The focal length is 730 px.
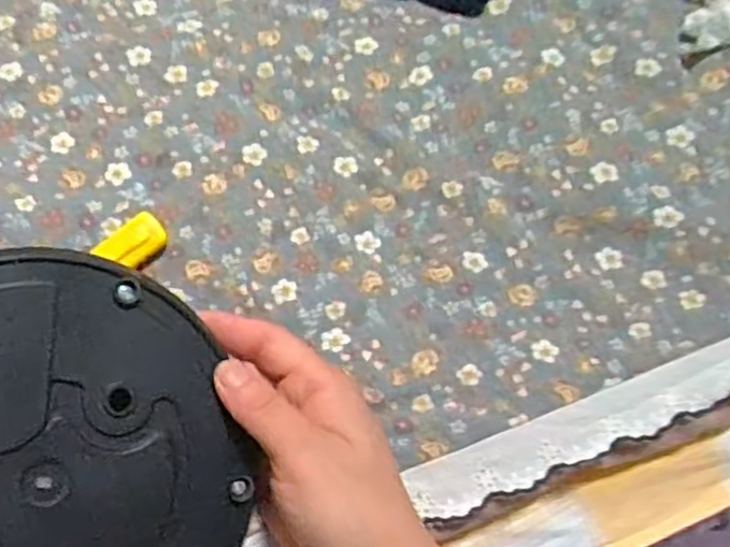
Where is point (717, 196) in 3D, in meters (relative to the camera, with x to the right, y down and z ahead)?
(0.168, -0.037, 0.418)

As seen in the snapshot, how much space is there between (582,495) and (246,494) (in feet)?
0.57

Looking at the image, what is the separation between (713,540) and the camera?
439mm

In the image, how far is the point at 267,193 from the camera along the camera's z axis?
378mm

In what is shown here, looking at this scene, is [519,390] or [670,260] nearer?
[519,390]

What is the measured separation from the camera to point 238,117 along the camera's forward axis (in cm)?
37.8

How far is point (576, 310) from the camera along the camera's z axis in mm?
393

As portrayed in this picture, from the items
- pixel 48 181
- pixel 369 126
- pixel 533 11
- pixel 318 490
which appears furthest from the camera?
pixel 533 11

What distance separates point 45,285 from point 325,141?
0.17 meters

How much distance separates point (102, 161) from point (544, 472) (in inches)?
10.39

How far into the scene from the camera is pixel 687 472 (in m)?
0.42

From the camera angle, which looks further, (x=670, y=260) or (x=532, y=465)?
(x=670, y=260)

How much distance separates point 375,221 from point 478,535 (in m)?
0.17

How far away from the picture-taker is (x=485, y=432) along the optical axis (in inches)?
14.35

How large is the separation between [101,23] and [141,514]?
0.884 ft

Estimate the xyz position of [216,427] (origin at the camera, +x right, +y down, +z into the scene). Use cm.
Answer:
(-6.8, 7.0, 32.2)

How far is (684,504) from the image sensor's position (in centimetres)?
42.2

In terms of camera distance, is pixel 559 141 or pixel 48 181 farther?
pixel 559 141

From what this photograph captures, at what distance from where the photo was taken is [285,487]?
0.966ft

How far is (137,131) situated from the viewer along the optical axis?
36.9 centimetres

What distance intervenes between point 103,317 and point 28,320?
32 mm

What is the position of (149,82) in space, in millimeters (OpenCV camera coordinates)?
(-116, -101, 381)

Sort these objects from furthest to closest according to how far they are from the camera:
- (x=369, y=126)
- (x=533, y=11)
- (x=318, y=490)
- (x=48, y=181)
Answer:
(x=533, y=11) → (x=369, y=126) → (x=48, y=181) → (x=318, y=490)
